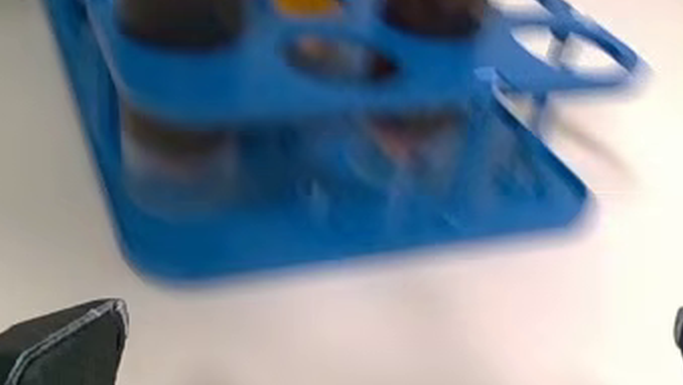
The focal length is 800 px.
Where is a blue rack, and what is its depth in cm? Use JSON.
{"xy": [323, 196], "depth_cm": 19.6}
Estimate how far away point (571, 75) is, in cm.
18.5
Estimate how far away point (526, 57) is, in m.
0.187
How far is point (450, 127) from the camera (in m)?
0.194
